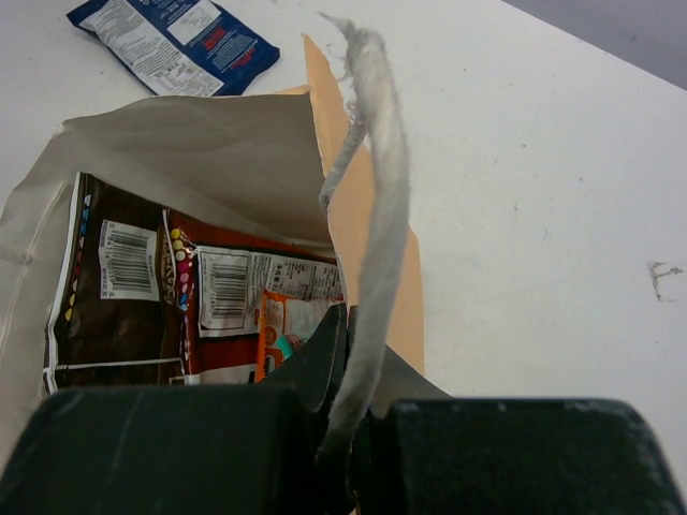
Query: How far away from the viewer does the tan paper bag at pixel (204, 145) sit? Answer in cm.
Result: 19.8
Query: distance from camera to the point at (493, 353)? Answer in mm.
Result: 418
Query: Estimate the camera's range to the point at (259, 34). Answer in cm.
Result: 47.6
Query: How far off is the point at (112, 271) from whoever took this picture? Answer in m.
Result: 0.207
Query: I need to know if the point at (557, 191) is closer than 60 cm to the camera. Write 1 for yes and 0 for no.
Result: 1
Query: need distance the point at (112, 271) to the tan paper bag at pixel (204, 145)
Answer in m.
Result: 0.078
